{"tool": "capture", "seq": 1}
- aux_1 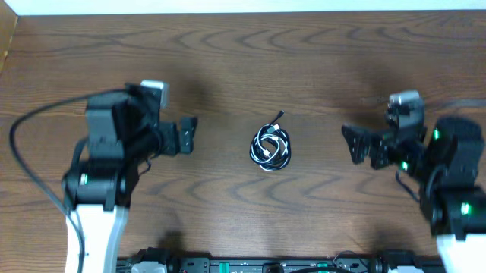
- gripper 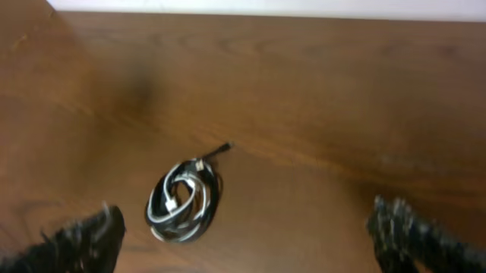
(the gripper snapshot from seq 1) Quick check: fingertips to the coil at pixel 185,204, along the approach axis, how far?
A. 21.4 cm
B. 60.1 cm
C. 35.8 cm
A

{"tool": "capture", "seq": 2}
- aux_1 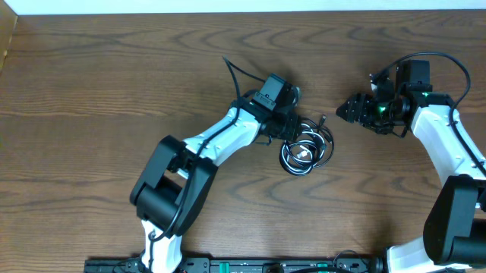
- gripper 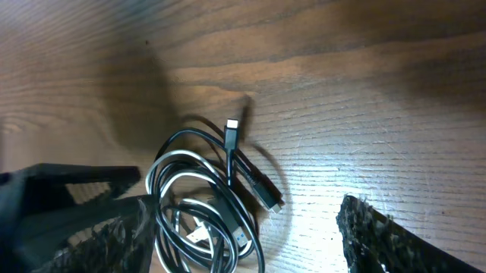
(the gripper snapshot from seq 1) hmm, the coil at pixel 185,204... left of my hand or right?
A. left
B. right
A

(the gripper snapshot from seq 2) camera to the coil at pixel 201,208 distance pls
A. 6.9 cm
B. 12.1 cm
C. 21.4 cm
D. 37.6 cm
C

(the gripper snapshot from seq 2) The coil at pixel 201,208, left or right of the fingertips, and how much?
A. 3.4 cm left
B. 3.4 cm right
A

